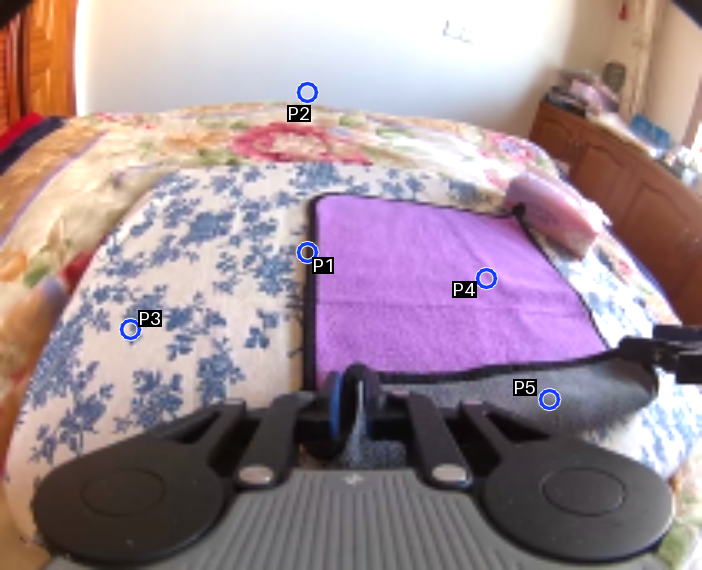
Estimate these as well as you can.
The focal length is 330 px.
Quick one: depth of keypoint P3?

17.6 cm.

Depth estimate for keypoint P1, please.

25.9 cm.

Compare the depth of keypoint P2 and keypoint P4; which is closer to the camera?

Keypoint P4.

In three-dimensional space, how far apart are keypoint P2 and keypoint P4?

134.5 cm.

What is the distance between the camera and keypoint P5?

17.5 cm.

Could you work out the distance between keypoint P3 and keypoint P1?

14.8 cm.

